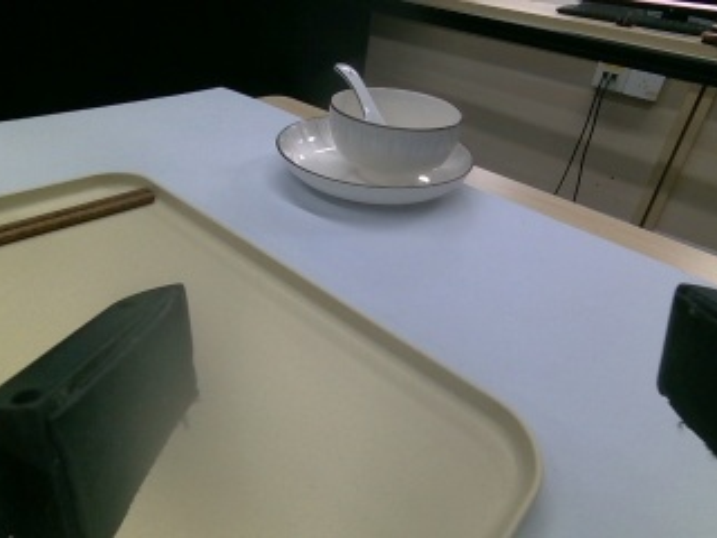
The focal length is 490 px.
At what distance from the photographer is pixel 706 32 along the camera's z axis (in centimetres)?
114.0

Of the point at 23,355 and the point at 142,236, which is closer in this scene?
the point at 23,355

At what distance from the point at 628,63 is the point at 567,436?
1244 mm

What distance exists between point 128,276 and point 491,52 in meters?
1.627

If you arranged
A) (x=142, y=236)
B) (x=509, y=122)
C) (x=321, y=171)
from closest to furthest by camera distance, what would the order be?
(x=142, y=236) → (x=321, y=171) → (x=509, y=122)

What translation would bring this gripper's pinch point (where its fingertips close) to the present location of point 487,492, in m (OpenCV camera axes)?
(0.039, 0.085, 0.085)

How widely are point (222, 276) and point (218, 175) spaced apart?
16.3 centimetres

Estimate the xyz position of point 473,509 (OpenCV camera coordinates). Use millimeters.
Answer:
(46, 96, 191)

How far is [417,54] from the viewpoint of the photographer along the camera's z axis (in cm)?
179.5

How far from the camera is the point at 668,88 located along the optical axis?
1342 mm

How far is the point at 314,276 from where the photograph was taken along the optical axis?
1.056 feet

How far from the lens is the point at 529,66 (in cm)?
156.2

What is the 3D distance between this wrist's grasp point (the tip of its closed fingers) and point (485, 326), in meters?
0.192

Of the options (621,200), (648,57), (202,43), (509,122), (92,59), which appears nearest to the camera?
(92,59)

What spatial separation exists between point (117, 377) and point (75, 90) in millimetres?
1024

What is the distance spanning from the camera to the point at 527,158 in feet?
5.490

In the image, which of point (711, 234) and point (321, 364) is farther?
point (711, 234)

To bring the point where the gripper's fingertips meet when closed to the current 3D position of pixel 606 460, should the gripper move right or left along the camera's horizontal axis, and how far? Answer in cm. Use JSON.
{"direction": "right", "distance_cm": 9.9}

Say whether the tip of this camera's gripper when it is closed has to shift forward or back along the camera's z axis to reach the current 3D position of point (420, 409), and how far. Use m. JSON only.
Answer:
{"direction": "forward", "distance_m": 0.118}

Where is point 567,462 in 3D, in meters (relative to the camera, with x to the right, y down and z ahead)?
(0.095, 0.088, 0.215)

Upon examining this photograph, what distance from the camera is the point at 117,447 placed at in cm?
6.5

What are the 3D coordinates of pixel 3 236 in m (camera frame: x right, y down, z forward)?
(-0.225, -0.021, 0.319)

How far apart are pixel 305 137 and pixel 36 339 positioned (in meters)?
0.296

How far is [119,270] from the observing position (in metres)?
0.305

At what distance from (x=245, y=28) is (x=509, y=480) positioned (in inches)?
45.56

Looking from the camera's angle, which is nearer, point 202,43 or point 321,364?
point 321,364

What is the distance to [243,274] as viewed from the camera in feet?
1.017
